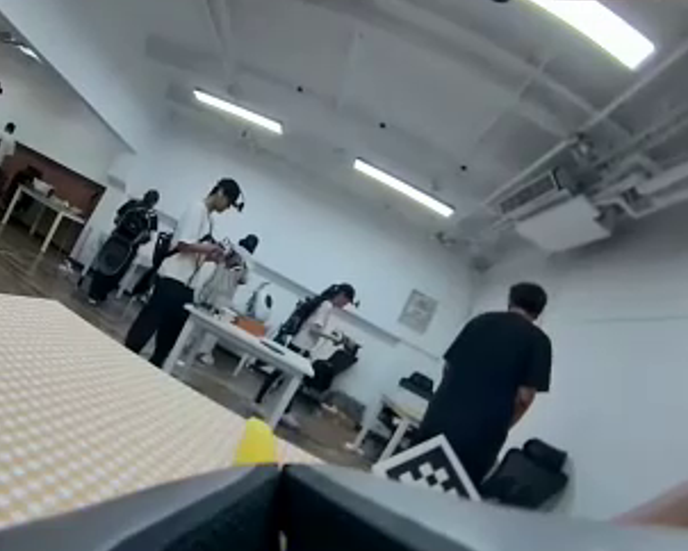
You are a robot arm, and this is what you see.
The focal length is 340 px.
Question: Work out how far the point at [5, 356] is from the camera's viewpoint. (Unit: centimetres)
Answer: 33 cm

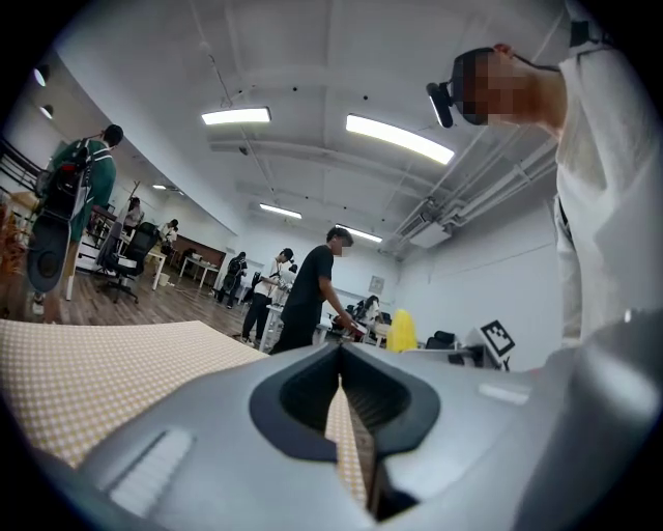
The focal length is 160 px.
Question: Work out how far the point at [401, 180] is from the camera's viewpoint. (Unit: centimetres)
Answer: 236 cm

